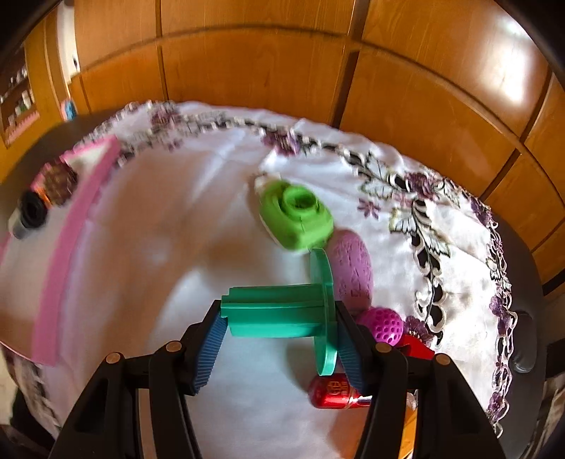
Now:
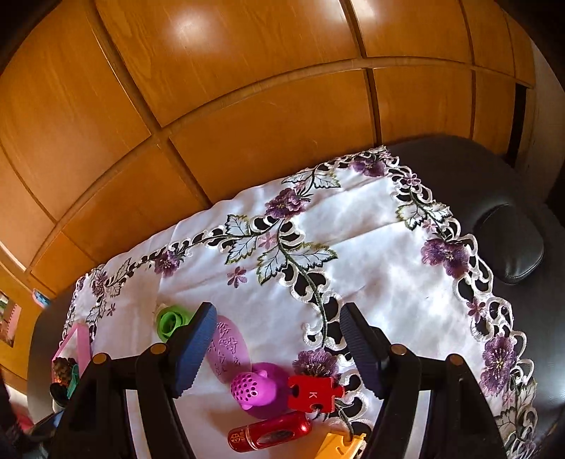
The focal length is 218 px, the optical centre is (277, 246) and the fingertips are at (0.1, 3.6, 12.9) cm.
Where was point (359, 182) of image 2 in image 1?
[472, 217]
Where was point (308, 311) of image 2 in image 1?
[423, 283]
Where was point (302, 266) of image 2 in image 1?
[426, 243]
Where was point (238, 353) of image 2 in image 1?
[370, 283]
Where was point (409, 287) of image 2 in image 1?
[480, 317]
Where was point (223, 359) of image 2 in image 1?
[356, 281]
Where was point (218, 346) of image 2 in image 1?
[354, 263]
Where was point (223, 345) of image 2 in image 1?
[360, 265]
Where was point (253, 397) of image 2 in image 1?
[395, 340]
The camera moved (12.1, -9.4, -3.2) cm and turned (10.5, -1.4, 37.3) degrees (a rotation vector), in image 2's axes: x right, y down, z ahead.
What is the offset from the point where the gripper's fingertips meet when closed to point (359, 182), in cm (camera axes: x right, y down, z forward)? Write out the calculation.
Match in image 1: (472, 217)
Lens distortion: too large to triangulate
Depth ≈ 29.0 cm
Right of the camera ≈ 11.9 cm
Down from the camera ≈ -9.3 cm
Offset = (right, down, depth) - fingertips = (11.9, -9.3, 29.0) - (0.1, 3.6, 12.9) = (11.8, -12.9, 16.1) cm
Would the fingertips close on that exact spot? no
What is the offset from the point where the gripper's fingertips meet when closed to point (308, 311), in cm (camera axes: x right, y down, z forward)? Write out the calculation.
Match in image 1: (423, 283)
Lens distortion: too large to triangulate
Depth ≈ 20.7 cm
Right of the camera ≈ 3.1 cm
Down from the camera ≈ 6.4 cm
Offset = (right, down, depth) - fingertips = (3.1, 6.4, 20.7) - (0.1, 3.6, 12.9) = (3.0, 2.8, 7.8) cm
Would the fingertips close on that exact spot? no
